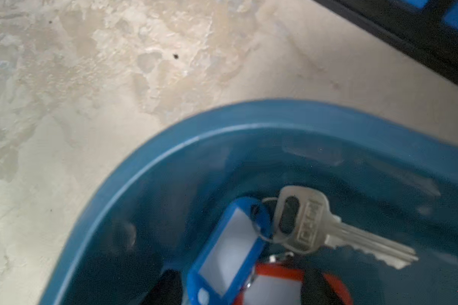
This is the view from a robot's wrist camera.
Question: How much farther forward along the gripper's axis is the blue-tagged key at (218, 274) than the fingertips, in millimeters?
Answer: 7 millimeters

